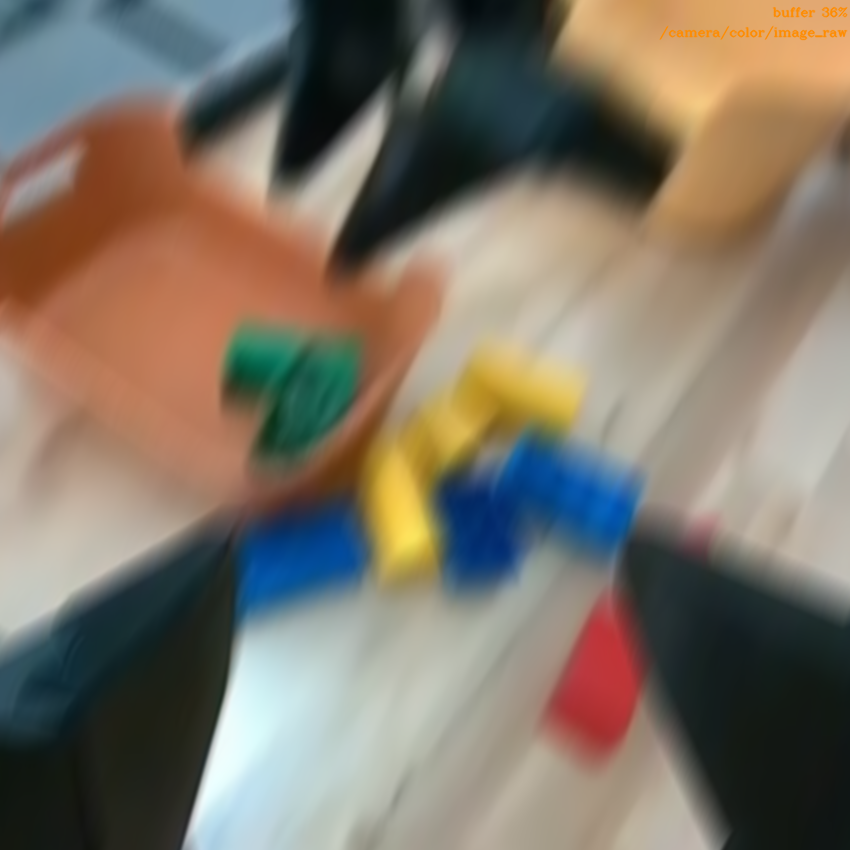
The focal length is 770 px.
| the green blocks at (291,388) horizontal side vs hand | left |
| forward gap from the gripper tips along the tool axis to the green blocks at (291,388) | 24.2 cm |
